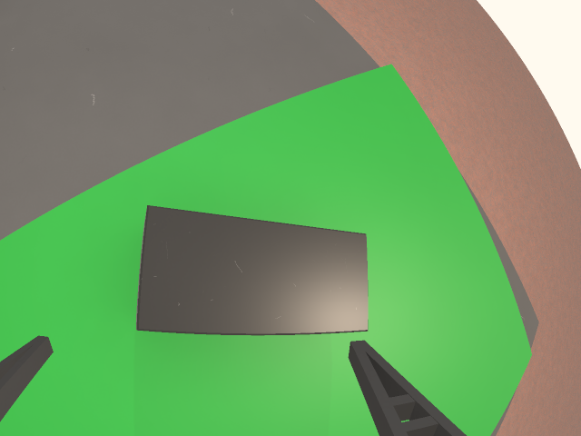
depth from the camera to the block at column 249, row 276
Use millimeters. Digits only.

111

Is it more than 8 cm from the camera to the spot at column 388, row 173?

yes

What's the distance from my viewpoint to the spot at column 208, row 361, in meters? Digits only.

0.130

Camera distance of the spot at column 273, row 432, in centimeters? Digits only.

13.4

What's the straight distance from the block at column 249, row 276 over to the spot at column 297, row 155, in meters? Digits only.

0.085

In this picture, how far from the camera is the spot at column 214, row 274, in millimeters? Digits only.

106

